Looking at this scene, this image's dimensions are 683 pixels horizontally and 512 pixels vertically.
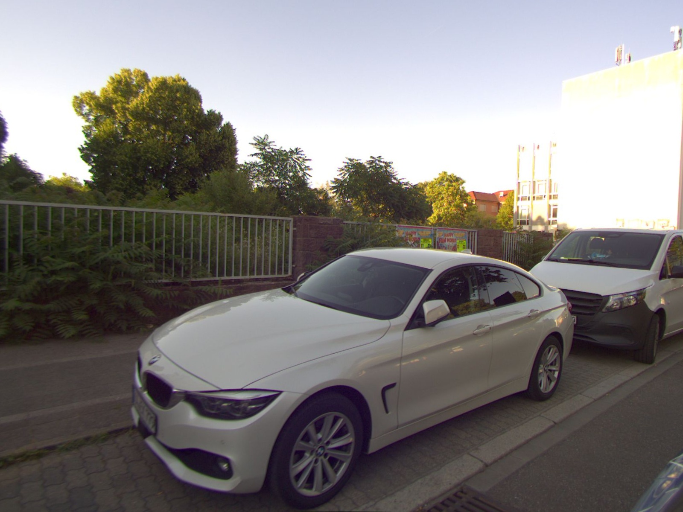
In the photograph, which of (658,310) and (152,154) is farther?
(152,154)

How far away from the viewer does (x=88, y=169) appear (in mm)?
44316

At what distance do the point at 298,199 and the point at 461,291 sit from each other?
62.7 feet

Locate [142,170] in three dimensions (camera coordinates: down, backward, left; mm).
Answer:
(-8693, -44565, 20925)

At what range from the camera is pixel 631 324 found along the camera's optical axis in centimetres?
548

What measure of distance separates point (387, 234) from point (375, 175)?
46.1 feet

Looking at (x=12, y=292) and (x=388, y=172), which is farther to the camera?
(x=388, y=172)

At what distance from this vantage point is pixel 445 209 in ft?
234

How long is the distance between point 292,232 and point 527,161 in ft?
217

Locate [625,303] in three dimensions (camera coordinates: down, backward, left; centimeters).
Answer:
(60, -558, -375)

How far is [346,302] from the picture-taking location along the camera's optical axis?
4.57 m

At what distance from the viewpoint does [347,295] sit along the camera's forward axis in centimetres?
452

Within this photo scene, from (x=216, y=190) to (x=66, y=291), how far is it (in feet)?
25.9

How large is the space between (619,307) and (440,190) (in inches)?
2751

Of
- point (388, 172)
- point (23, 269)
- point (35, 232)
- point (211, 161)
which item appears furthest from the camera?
point (211, 161)

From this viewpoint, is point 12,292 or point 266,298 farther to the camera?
point 12,292

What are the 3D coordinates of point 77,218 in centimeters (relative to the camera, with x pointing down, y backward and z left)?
(-47, -553, 344)

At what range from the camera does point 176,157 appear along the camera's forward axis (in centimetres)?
4554

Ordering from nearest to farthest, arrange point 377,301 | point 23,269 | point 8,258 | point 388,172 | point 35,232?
1. point 377,301
2. point 23,269
3. point 8,258
4. point 35,232
5. point 388,172

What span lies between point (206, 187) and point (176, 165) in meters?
35.6

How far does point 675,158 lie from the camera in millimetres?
44310

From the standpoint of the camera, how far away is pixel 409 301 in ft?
16.7

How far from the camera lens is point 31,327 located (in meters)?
5.23
